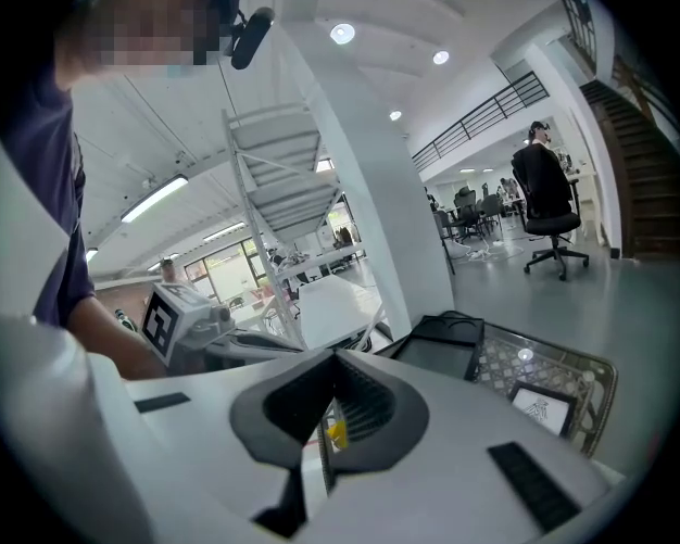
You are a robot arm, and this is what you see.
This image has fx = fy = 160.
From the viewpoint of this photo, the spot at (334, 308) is 1.26 metres away.
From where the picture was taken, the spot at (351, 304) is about 1.22 metres away.
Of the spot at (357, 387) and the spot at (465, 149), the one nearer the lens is the spot at (357, 387).
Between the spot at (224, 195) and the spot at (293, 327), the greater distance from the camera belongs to the spot at (224, 195).
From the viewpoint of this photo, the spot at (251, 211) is 0.66 metres away.
